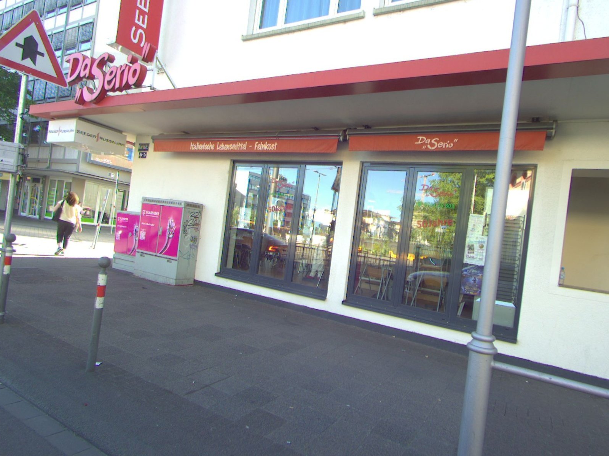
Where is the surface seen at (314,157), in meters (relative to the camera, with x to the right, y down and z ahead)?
(0.19, -1.24, 6.94)

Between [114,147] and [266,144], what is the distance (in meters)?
4.71

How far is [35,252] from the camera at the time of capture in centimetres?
1083

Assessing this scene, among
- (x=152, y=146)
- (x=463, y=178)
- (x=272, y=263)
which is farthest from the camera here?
(x=272, y=263)

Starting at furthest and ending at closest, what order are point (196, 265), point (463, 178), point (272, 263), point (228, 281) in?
point (272, 263), point (196, 265), point (228, 281), point (463, 178)

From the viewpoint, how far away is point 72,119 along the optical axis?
8.99 metres

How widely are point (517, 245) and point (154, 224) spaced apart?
7060mm

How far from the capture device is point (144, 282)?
8.07 meters

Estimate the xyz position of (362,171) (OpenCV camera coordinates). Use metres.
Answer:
(1.00, -0.94, 6.47)

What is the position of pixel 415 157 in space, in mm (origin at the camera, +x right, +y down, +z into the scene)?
(1768, -1083, 5902)

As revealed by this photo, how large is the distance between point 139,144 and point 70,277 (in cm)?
364

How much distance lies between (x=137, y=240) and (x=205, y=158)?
97.4 inches

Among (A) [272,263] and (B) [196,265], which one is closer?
(B) [196,265]

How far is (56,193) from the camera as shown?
26.7 meters

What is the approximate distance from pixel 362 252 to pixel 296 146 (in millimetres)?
2177

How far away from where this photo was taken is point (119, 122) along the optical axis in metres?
8.72

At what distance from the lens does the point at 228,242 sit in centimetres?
800

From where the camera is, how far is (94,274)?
8.44 metres

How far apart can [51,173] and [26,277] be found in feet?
64.2

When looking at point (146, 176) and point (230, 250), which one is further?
point (146, 176)

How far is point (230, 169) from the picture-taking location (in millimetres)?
8059

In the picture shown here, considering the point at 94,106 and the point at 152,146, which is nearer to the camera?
the point at 94,106

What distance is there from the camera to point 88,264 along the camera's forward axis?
9.73 metres
